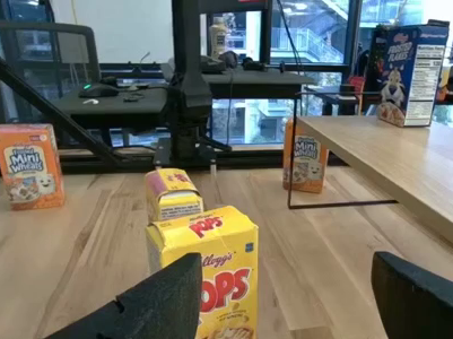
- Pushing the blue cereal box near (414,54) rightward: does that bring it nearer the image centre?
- No
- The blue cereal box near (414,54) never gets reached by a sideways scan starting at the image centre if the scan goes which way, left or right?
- Left
